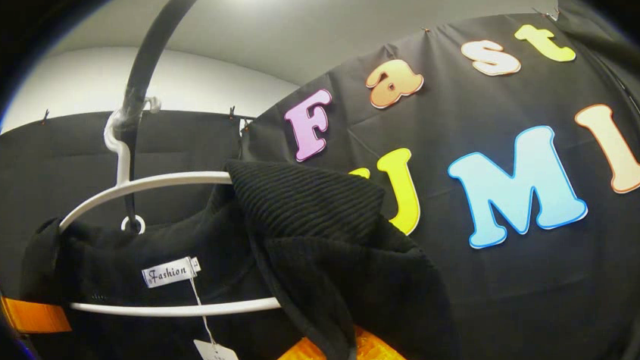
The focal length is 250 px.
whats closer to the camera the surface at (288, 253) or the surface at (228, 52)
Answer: The surface at (288, 253), I think.
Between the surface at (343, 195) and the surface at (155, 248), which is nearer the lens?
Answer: The surface at (343, 195) is in front.
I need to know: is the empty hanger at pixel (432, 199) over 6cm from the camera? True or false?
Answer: I'd need a view that shows the empty hanger, and this one doesn't.
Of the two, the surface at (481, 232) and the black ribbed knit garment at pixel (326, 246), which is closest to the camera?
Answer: The black ribbed knit garment at pixel (326, 246), it seems.
